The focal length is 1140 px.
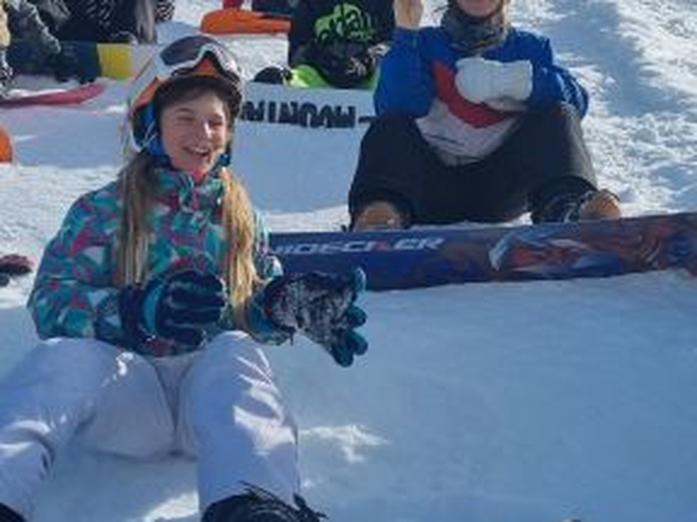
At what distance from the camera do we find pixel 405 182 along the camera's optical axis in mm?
4844

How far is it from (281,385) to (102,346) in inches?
29.4

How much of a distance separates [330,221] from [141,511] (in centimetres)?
303

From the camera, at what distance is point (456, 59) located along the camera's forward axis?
4.98 m

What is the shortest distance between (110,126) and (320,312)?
14.6 feet

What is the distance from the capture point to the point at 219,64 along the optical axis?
127 inches

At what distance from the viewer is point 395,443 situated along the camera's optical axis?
3265 mm

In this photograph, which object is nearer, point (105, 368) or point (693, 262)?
point (105, 368)

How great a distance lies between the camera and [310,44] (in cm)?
794

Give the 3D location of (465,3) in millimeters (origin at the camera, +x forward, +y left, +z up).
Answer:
(4923, -510, 1123)

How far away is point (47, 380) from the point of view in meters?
2.78

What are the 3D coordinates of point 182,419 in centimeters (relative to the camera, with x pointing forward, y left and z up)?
(306, 44, -42)

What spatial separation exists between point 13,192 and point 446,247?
8.28 ft

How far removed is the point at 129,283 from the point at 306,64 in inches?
198

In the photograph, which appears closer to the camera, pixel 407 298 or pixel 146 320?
pixel 146 320

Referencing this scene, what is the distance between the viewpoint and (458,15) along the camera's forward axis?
497 centimetres

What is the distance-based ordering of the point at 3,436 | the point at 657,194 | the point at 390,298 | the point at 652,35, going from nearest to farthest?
the point at 3,436 → the point at 390,298 → the point at 657,194 → the point at 652,35

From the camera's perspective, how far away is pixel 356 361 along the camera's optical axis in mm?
3761

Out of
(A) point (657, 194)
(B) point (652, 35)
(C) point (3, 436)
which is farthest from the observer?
(B) point (652, 35)

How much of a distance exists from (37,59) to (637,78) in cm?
423

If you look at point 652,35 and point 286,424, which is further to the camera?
point 652,35

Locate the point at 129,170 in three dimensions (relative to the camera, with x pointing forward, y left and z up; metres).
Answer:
(3.18, 0.62, 0.25)

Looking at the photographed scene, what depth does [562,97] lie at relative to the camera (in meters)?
4.87
